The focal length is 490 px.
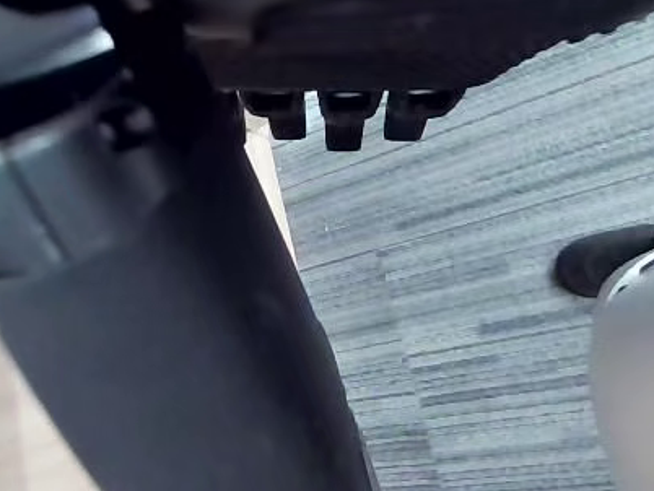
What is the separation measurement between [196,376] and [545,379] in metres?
0.592

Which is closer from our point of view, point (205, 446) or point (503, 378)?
point (205, 446)

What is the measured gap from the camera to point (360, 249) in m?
0.659

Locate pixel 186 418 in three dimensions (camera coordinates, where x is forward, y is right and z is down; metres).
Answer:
(0.061, -0.017, 0.021)

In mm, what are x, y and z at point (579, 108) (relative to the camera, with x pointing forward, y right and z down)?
(558, 285, -156)

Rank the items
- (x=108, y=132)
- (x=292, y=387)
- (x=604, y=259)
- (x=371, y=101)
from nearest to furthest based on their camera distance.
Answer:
(x=108, y=132), (x=292, y=387), (x=371, y=101), (x=604, y=259)

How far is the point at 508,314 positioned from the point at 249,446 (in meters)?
0.570

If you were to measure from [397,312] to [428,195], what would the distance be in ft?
0.506

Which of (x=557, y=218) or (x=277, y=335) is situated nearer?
(x=277, y=335)

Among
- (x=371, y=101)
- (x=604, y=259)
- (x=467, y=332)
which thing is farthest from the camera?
(x=467, y=332)

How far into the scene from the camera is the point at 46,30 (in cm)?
4.6

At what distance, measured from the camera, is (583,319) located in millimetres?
559

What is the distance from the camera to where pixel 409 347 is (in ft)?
2.079

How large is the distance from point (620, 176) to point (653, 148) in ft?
0.135

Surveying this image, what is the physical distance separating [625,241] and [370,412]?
1.178 ft

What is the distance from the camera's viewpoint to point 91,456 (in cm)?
6.2

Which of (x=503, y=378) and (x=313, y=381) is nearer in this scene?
(x=313, y=381)

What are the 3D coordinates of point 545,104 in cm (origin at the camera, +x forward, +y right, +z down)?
(57.0, 25.3, -16.4)

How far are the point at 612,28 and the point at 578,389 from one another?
585 millimetres

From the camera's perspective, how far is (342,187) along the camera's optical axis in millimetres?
670

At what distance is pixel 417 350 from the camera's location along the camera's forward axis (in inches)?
24.80

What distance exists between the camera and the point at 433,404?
623mm

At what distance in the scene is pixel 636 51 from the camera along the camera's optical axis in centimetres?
53.5
